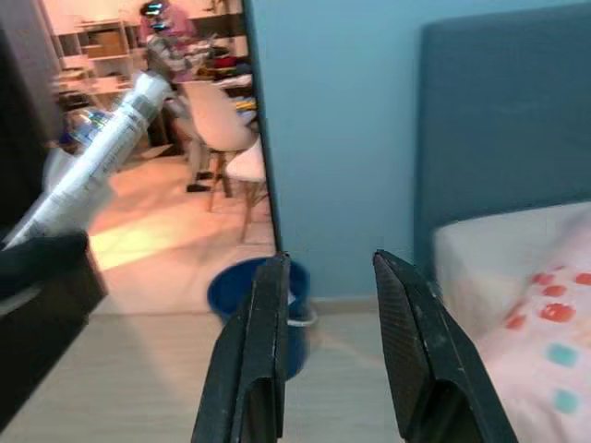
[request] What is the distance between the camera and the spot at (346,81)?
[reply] About 97.6 cm.
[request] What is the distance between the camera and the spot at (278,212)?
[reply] About 117.1 cm.
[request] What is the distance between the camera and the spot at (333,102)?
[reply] About 100.3 cm.
